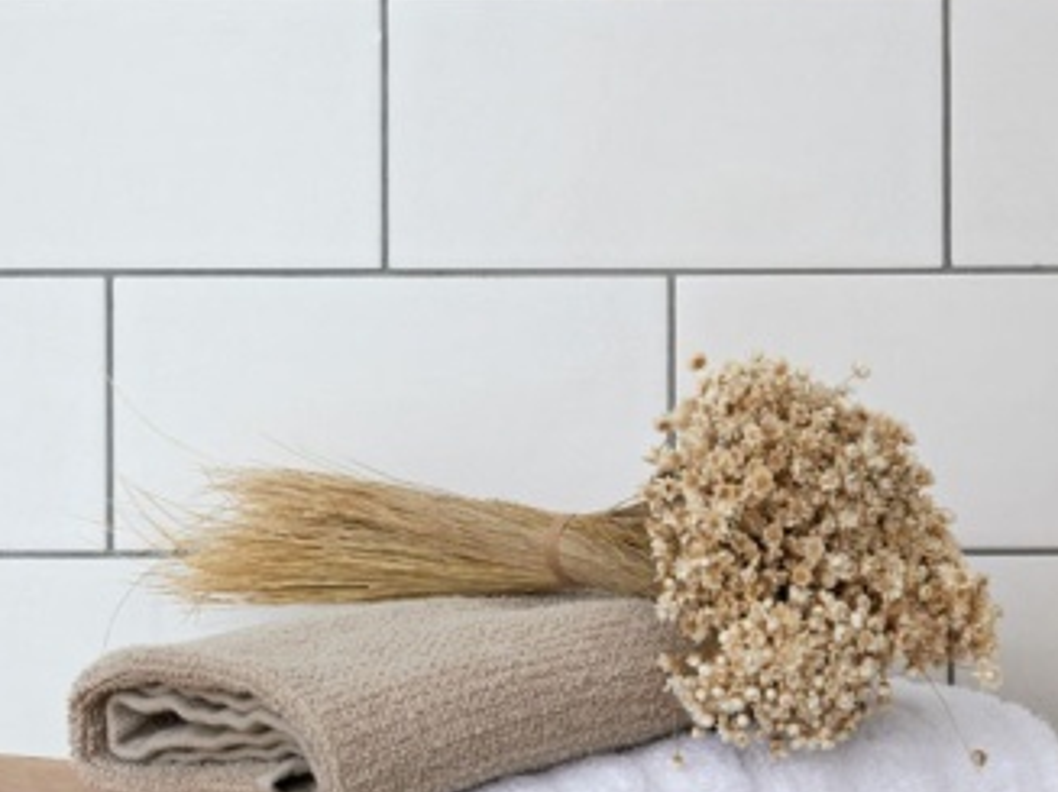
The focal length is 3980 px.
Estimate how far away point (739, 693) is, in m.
1.03
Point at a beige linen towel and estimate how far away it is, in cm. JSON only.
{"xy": [354, 725], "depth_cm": 100.6}
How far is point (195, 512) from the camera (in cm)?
120.5
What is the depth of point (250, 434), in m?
1.21
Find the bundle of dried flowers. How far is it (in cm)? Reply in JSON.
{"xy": [703, 538], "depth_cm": 105.2}
